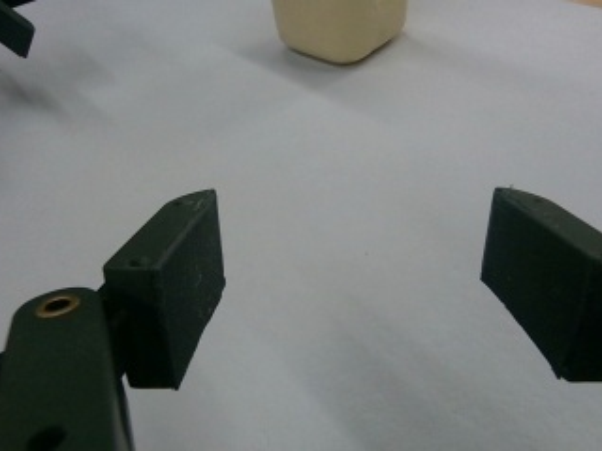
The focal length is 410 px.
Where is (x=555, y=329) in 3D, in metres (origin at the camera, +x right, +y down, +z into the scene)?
(0.051, 0.021, 0.079)

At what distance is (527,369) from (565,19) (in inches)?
11.86

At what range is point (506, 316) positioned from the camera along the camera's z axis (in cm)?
16.0

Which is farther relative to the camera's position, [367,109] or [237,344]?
[367,109]

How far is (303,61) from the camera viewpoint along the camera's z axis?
321mm

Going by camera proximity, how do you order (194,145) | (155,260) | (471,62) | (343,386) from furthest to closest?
(471,62) > (194,145) > (343,386) > (155,260)

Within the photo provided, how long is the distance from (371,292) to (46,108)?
0.297 metres

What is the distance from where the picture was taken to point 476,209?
0.652 feet

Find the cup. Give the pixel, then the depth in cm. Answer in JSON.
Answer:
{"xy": [341, 29], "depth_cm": 27.7}

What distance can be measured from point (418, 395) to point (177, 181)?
176 millimetres

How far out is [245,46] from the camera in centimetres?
35.2

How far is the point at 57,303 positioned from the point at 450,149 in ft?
0.696

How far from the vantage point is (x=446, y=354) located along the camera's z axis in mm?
154

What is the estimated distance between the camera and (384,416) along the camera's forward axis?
0.469ft

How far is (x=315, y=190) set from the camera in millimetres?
224

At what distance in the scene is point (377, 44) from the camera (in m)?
0.300

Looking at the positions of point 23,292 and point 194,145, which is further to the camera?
point 194,145

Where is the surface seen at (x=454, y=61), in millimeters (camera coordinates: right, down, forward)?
(113, -121, 293)
